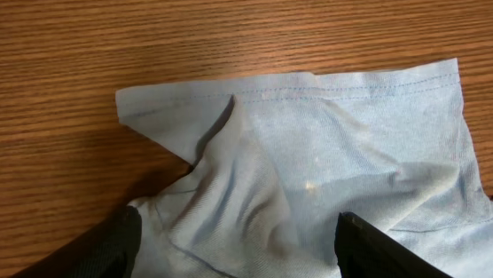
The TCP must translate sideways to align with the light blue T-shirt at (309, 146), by 4.1 cm right.
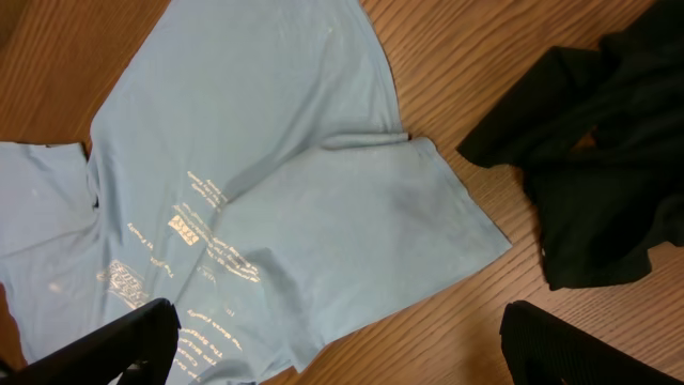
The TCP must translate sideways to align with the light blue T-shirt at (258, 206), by 9.5 cm left.
